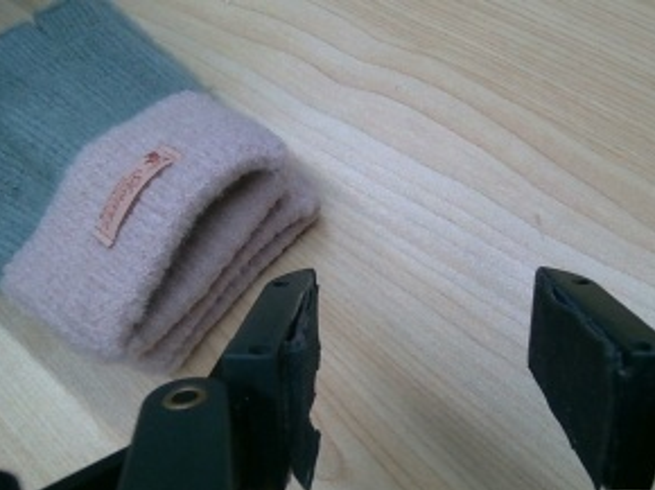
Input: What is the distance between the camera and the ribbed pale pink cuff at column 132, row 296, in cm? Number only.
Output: 12.6
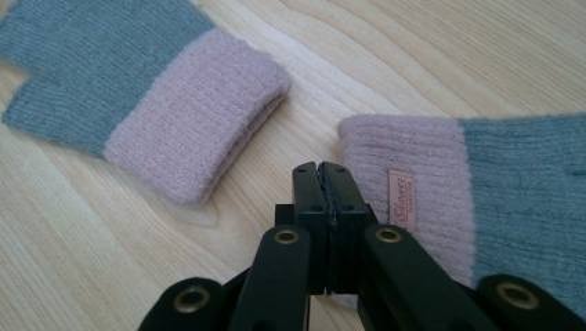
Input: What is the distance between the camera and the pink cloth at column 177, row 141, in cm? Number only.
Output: 12.8
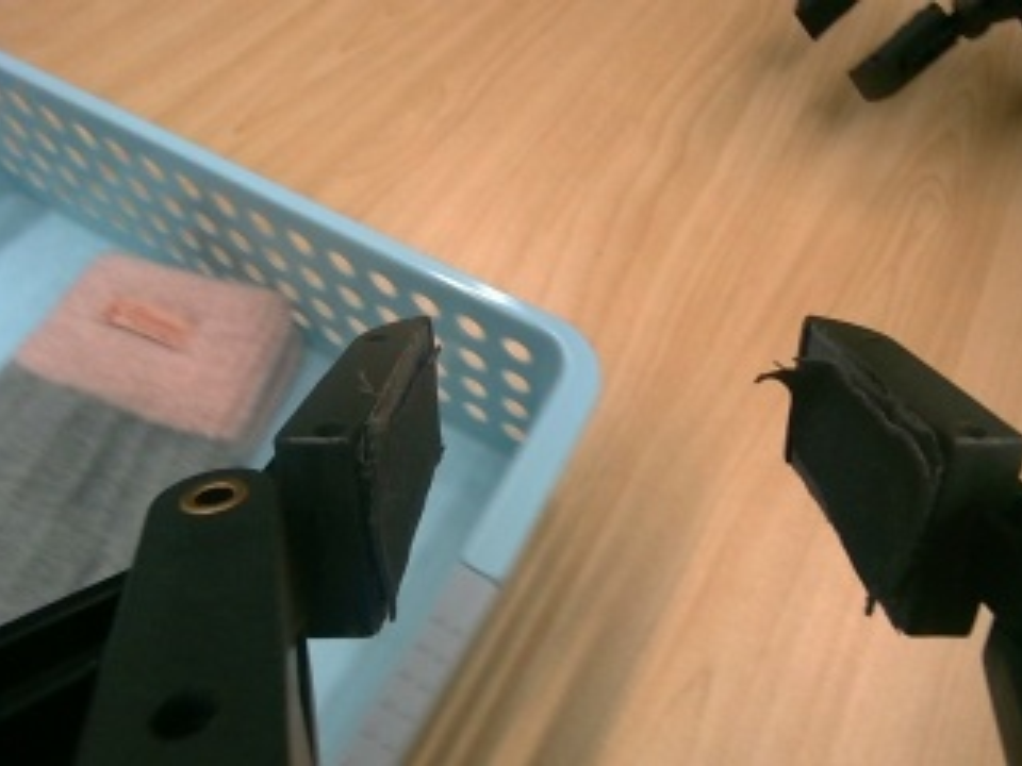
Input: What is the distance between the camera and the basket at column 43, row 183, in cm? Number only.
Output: 27.7
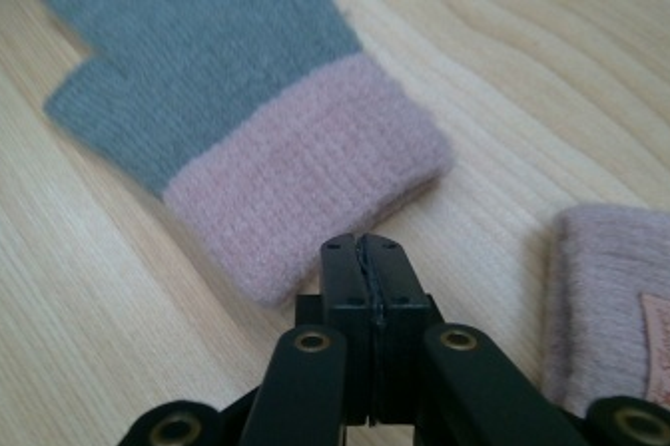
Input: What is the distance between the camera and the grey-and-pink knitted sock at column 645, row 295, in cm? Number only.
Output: 11.9
